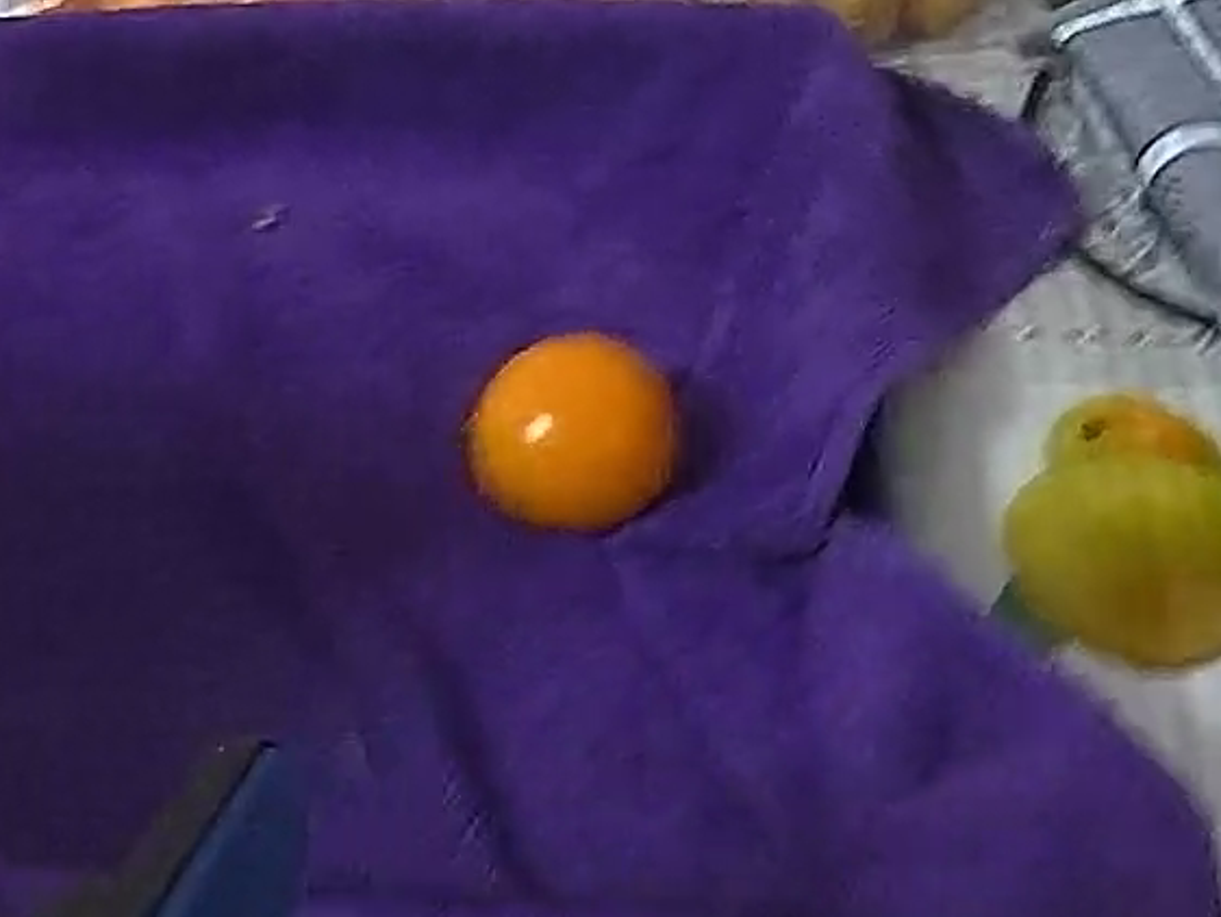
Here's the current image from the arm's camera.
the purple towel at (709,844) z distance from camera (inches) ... 8
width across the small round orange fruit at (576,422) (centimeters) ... 4
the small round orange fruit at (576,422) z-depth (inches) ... 9
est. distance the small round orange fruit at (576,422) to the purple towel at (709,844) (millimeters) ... 71
